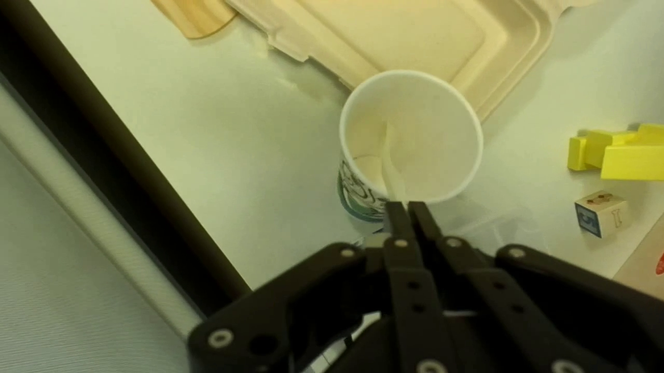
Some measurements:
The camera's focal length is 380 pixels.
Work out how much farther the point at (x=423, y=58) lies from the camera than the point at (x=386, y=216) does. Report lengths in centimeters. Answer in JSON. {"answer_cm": 15.9}
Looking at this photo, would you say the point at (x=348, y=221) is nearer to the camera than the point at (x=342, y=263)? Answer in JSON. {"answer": false}
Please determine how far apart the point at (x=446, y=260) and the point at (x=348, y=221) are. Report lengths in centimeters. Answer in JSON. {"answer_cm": 24.1}
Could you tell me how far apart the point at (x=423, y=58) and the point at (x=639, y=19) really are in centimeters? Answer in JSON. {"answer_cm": 19.3}
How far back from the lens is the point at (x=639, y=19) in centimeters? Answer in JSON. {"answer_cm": 32.8}
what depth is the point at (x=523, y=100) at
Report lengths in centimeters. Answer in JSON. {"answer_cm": 34.0}
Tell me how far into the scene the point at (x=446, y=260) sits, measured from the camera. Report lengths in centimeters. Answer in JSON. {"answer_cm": 11.8}
